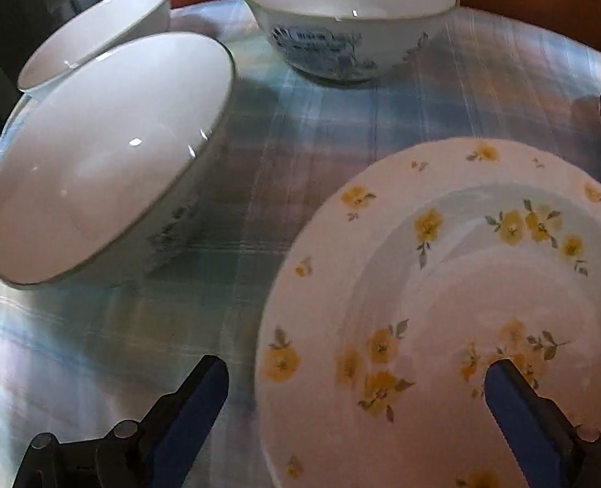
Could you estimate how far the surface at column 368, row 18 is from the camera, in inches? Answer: About 4.9 in
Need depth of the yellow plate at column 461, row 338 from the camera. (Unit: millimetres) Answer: About 122 mm
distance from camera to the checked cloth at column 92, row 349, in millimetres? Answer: About 139 mm
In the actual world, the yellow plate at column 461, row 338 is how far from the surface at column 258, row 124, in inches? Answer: About 6.2 in
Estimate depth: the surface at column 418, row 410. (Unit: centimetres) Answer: About 11.1 cm
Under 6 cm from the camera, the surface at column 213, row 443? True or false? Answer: False
